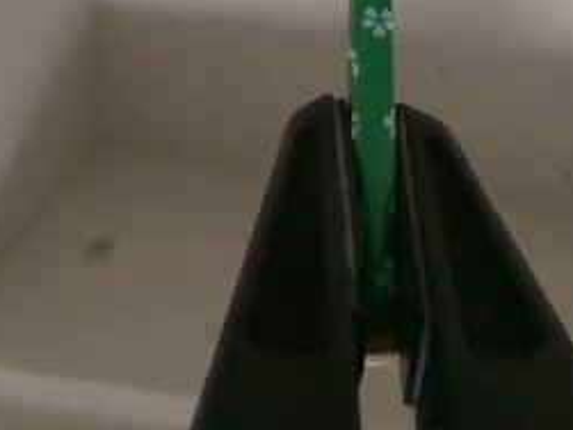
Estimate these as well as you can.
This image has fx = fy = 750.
Query: What distance separates pixel (528, 97) from the camera? I need it in centimetres.
Result: Maybe 27.4 cm.
Query: Which sits closer to the camera, pixel (163, 108) or pixel (19, 30), in this frame?
Result: That's pixel (19, 30).
Query: If I'm looking through this camera, how far away is pixel (117, 282)? I need it in centimetres.
Result: Close to 23.4 cm.
